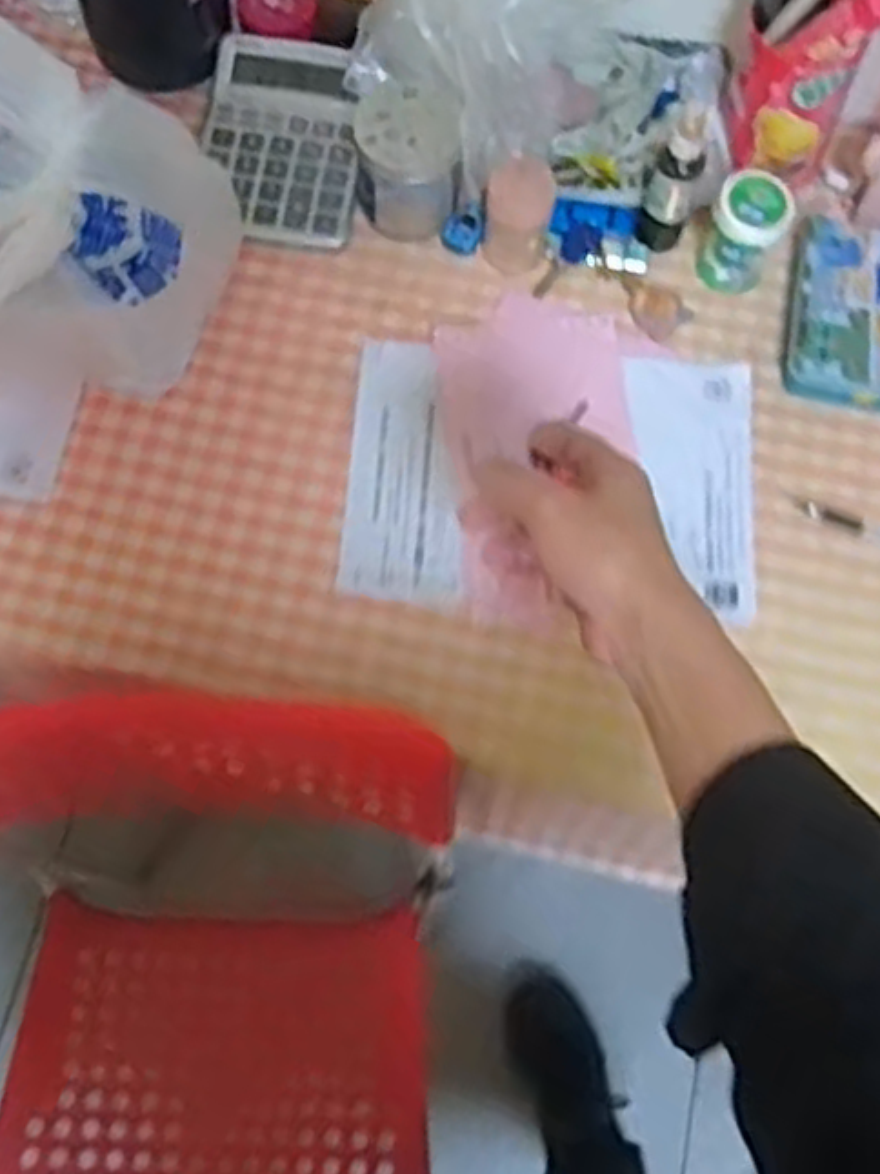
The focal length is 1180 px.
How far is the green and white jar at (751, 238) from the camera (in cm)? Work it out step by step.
Opposite edges: (772, 174), (714, 290)
Physical size ≈ 9.9 cm
Apparent size = √((772 - 714)² + (290 - 174)²) = 130 px
Distance = focal length · physical size / apparent size = 1180 · 9.9 / 130 = 89.9 cm
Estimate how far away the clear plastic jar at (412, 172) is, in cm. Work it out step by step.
Opposite edges: (403, 85), (403, 242)
Physical size ≈ 12.1 cm
Apparent size = 242 - 85 = 157 px
Distance = focal length · physical size / apparent size = 1180 · 12.1 / 157 = 90.9 cm
